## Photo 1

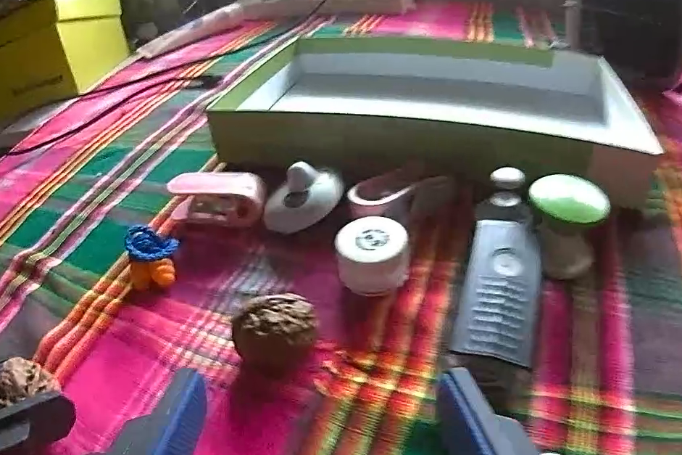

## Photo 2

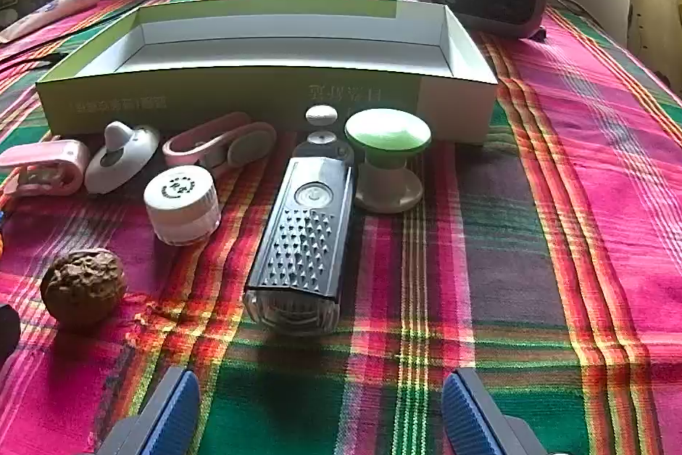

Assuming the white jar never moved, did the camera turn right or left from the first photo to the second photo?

right

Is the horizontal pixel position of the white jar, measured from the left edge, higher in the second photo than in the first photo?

no

